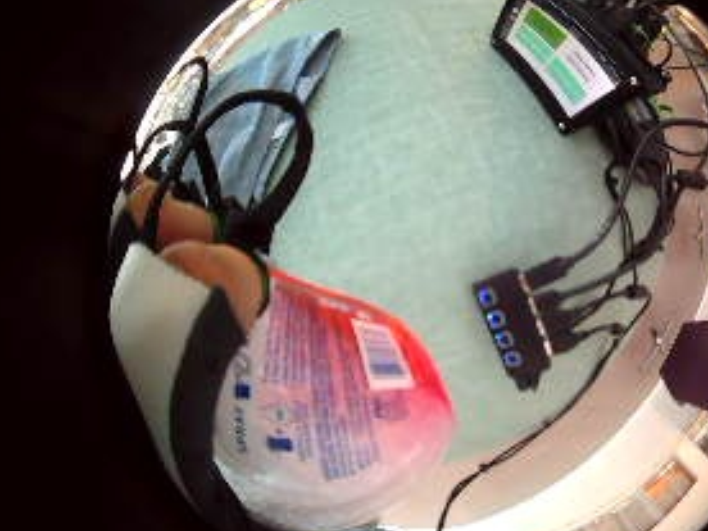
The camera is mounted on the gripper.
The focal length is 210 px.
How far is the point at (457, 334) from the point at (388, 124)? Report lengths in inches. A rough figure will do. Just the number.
8
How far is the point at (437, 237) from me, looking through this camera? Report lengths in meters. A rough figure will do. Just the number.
0.15
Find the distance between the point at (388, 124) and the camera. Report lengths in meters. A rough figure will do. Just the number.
0.15
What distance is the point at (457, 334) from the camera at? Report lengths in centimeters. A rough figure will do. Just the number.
16
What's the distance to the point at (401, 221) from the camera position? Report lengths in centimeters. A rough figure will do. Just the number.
16
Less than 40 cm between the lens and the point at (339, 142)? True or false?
True.
